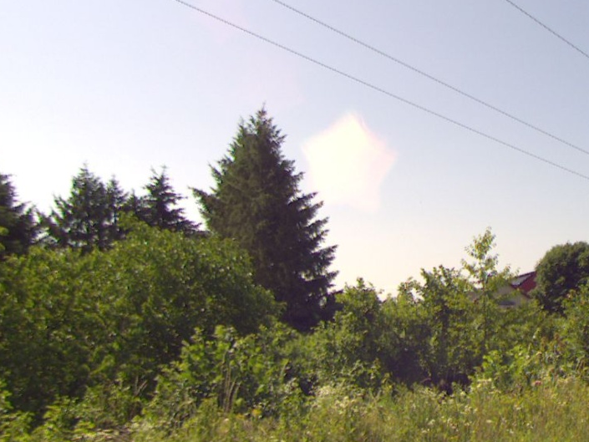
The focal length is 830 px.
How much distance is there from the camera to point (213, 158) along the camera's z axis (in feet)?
168

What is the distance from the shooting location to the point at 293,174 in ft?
146

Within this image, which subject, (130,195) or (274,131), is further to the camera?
(130,195)

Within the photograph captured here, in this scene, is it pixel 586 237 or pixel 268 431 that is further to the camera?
pixel 586 237

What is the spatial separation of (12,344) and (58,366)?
1685mm

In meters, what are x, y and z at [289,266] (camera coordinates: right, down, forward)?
(-0.14, 2.14, 40.90)

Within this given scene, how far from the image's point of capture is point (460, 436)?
27.6ft

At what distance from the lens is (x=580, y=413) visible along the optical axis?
9042mm

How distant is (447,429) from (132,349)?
664 inches

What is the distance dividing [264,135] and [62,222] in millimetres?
23680

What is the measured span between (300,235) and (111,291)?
17364 mm

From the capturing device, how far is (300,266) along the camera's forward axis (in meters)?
41.0

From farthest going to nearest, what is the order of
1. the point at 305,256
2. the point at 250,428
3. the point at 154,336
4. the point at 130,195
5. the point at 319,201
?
the point at 130,195 > the point at 319,201 > the point at 305,256 > the point at 154,336 > the point at 250,428

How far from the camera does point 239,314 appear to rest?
26.0 meters

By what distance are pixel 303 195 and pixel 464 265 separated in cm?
2103

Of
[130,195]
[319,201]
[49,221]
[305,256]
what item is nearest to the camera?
[305,256]

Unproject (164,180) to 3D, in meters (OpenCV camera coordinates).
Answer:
(-10.17, -2.96, 69.28)

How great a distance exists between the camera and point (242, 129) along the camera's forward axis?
44.5 meters

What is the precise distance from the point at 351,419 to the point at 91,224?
57.5m

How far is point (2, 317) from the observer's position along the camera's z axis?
21290mm

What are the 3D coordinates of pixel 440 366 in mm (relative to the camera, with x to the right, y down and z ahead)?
(3875, 3700, 21471)

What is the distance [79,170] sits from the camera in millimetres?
65555

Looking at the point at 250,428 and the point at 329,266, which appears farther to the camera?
the point at 329,266
